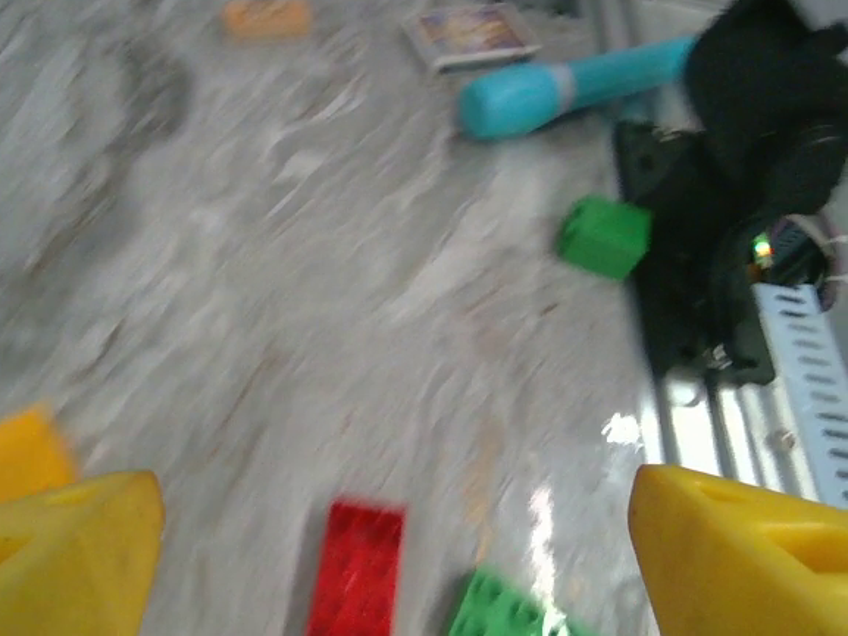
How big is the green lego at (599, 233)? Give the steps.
Actual size ≈ 4.6 cm
Opposite edges: (565, 222), (646, 249)
Size in the image = √((646 − 565)² + (249 − 222)²) = 85 px
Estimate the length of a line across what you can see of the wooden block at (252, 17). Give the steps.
Actual size ≈ 6.4 cm
Opposite edges: (222, 17), (310, 17)
Size in the image = 310 − 222 = 88 px
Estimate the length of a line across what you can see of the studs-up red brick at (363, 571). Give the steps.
Actual size ≈ 3.2 cm
Opposite edges: (319, 566), (398, 575)
Size in the image = √((398 − 319)² + (575 − 566)²) = 80 px
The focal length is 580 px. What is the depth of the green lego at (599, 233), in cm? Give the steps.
Distance = focal length × actual size ÷ size in the image = 580 × 4.6 ÷ 85 = 31.4 cm
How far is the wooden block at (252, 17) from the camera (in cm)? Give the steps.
Distance = focal length × actual size ÷ size in the image = 580 × 6.4 ÷ 88 = 42.2 cm
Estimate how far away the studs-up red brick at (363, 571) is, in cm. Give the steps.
Distance = focal length × actual size ÷ size in the image = 580 × 3.2 ÷ 80 = 23.2 cm
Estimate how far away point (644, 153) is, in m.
0.40
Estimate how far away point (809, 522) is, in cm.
6.9
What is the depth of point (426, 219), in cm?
35.3
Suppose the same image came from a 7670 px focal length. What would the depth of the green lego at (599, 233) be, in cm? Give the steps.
Distance = focal length × actual size ÷ size in the image = 7670 × 4.6 ÷ 85 = 415.1 cm
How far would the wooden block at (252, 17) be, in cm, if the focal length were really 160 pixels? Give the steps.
Distance = focal length × actual size ÷ size in the image = 160 × 6.4 ÷ 88 = 11.6 cm
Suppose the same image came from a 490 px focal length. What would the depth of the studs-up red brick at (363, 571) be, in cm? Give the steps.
Distance = focal length × actual size ÷ size in the image = 490 × 3.2 ÷ 80 = 19.6 cm
